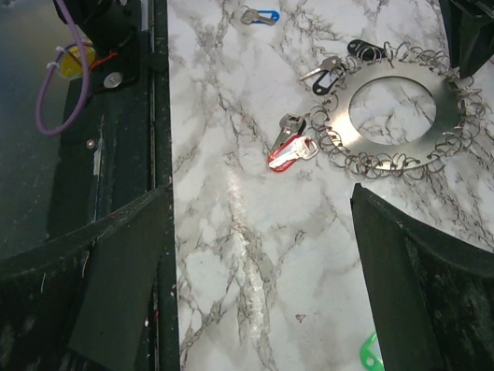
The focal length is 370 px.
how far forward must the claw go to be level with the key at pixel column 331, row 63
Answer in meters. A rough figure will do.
0.27 meters
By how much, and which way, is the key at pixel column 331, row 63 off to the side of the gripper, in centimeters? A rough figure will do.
8 centimeters right
